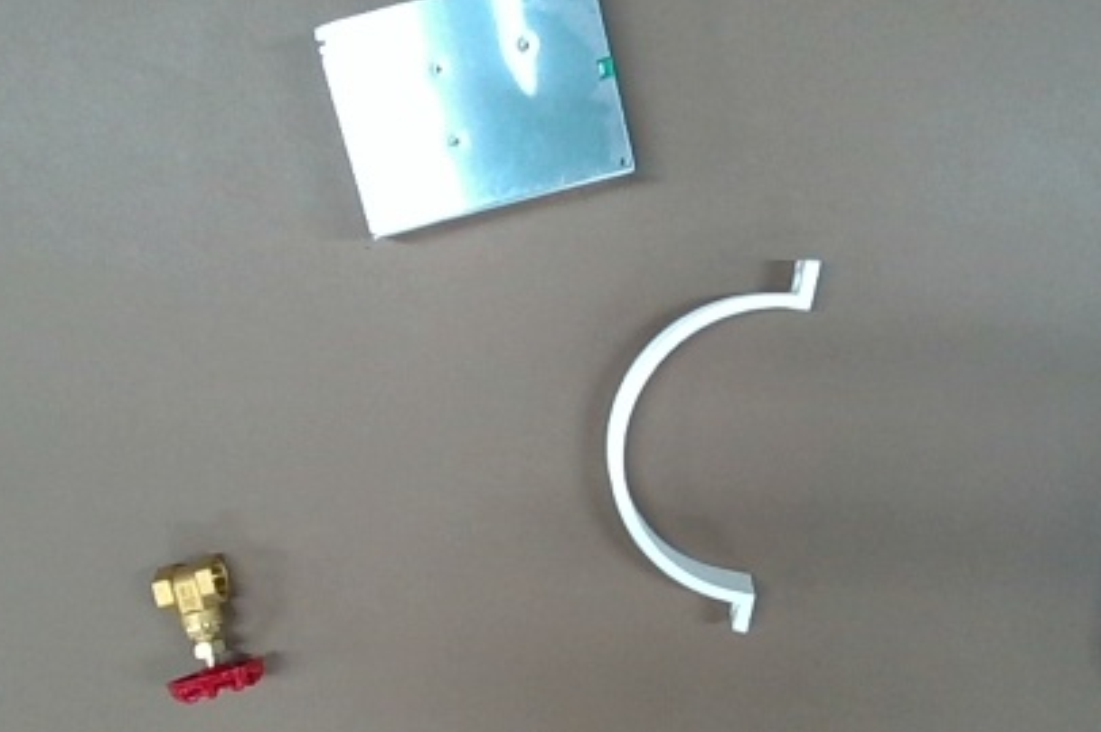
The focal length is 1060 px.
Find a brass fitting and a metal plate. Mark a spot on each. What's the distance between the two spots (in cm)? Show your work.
Brass fitting: at (191, 589), depth ≈ 56.5 cm
Metal plate: at (475, 90), depth ≈ 48.9 cm
Gap in the image plane ≈ 28.7 cm
Depth gap = 56.5 − 48.9 = 7.6 cm
Total distance = √(gap in the image plane² + depth gap²) = √(28.7² + 7.6²) = 29.7 cm
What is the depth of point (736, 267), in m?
0.547
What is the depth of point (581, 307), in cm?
55.2
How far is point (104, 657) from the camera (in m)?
0.600
